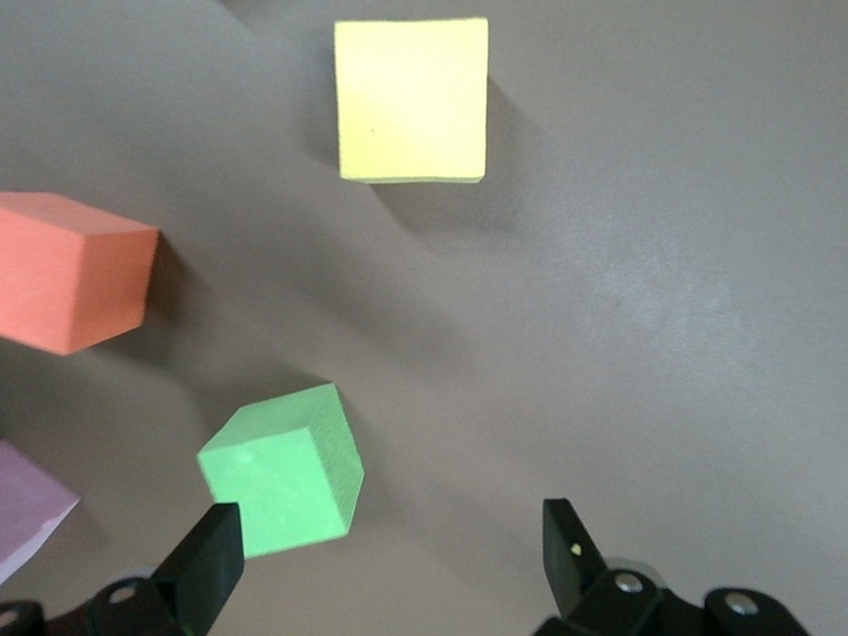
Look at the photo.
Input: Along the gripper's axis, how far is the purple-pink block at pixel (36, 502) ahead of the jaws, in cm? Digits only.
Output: 12.9
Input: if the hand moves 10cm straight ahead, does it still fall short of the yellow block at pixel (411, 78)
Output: nope
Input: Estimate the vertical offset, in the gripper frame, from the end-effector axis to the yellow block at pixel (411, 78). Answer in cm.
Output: up 14.9
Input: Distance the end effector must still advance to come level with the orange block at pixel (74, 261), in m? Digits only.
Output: 0.069
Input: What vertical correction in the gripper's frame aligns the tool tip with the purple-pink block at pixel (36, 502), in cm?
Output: down 6.2
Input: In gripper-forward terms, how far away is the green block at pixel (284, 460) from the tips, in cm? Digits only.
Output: 7.8
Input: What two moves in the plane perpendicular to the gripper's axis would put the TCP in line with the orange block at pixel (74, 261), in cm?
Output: left 14.3, then up 7.8
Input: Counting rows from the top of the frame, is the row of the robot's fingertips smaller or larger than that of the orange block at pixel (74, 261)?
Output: larger
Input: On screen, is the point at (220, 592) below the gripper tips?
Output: yep
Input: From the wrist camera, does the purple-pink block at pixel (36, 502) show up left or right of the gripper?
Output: left
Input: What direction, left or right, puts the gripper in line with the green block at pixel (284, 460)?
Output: left
